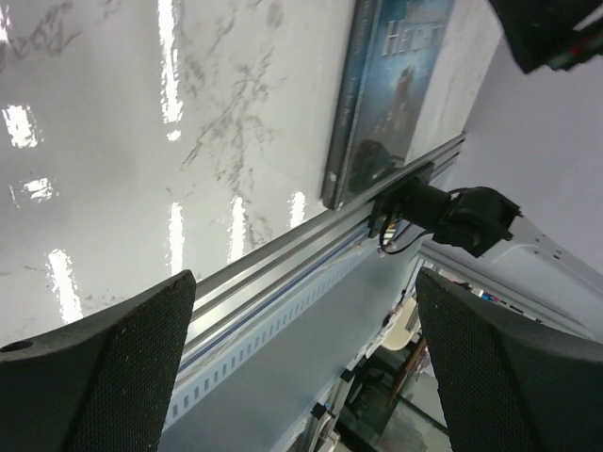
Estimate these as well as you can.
If we only count the gripper's forward direction, how far is the book at (397, 35) from the fingertips? Roughly is fine. Tell me briefly.
Answer: Something like 21 cm.
do i go right to grab the book at (397, 35)? Reply YES or NO.
Answer: YES.
